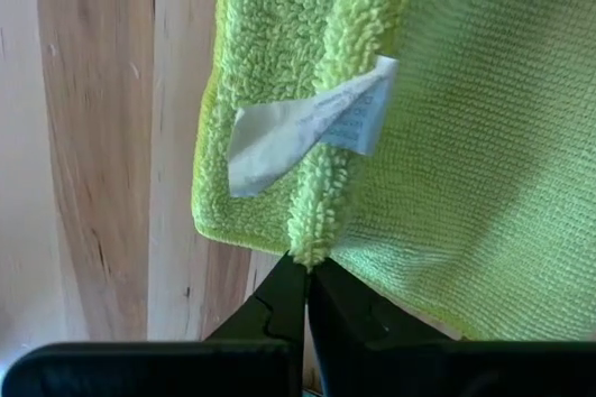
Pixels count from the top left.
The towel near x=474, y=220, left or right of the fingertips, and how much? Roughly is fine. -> right by 5 centimeters
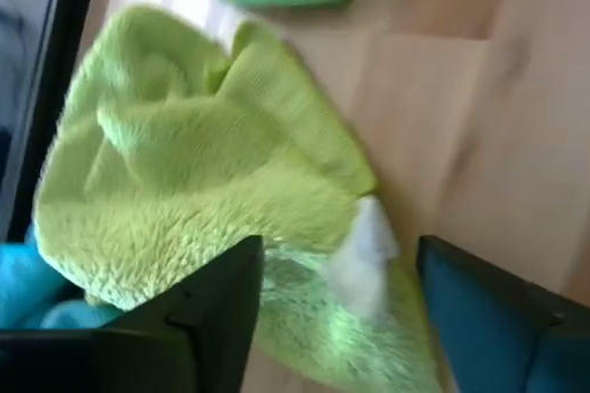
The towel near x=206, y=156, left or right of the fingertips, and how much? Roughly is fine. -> left by 6 centimeters
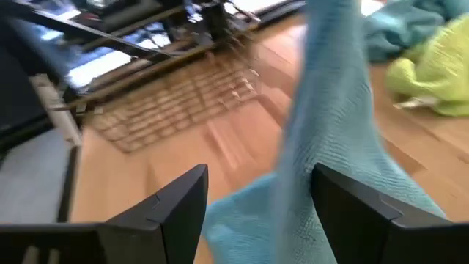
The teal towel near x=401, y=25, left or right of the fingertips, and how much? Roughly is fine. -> right by 24 centimeters
